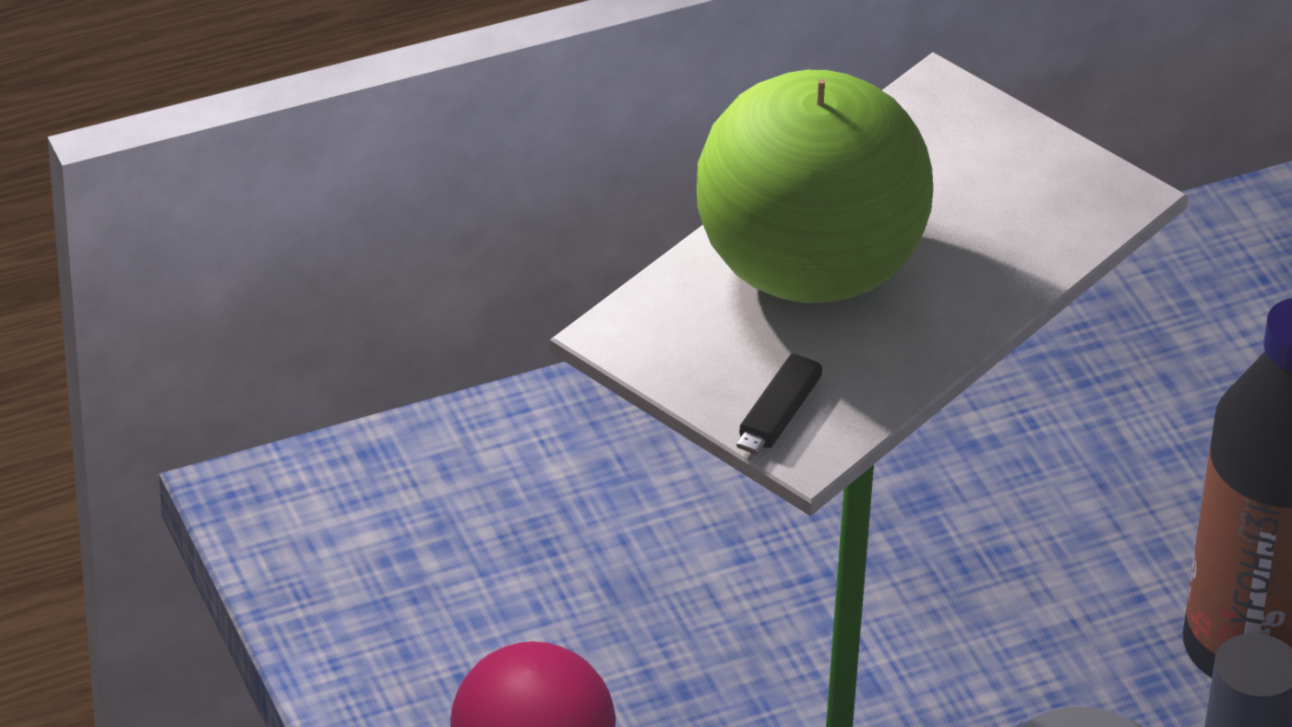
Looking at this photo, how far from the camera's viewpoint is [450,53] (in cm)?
212.1

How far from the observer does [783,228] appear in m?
1.662

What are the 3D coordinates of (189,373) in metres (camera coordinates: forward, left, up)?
(2.174, 0.205, -0.004)

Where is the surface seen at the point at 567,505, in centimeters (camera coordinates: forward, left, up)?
(207.9, 3.4, -6.1)

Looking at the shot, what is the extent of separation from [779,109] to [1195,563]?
0.407m

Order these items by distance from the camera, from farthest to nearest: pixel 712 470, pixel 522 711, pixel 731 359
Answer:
pixel 712 470 → pixel 522 711 → pixel 731 359

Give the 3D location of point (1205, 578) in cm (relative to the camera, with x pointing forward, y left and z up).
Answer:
(198.6, -23.0, -8.9)

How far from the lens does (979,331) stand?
1.703 metres

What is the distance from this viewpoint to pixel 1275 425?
6.288 feet

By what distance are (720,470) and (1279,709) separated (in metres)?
0.279

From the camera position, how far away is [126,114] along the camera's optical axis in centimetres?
330.0

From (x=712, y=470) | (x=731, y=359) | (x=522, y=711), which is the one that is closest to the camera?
(x=731, y=359)

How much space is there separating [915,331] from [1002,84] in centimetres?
57.9

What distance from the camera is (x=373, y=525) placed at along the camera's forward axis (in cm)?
206.7

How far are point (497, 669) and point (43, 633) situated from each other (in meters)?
1.073

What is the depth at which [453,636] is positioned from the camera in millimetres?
2021

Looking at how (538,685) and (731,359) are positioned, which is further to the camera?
(538,685)

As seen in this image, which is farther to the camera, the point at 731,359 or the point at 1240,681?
the point at 1240,681

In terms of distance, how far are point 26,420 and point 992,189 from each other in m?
1.427

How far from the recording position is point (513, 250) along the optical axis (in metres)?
2.206

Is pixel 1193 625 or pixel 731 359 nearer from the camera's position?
pixel 731 359

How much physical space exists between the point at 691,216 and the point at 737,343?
546 mm

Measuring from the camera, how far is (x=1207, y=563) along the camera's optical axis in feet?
6.496
